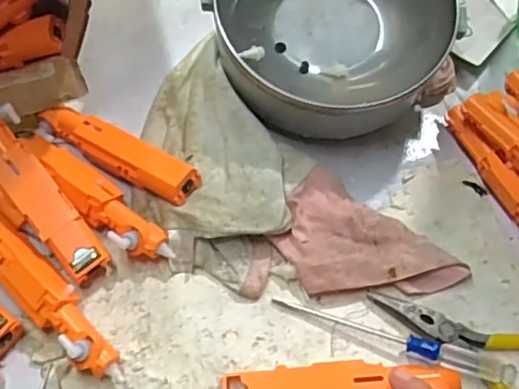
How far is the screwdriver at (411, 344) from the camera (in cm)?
32.8
